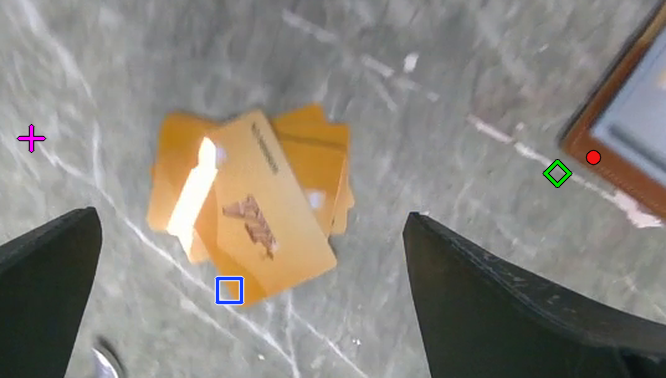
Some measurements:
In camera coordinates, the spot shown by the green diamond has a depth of 0.27 metres.
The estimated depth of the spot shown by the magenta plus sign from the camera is 0.23 metres.
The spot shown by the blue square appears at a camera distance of 0.26 metres.
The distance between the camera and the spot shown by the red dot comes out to 0.26 metres.
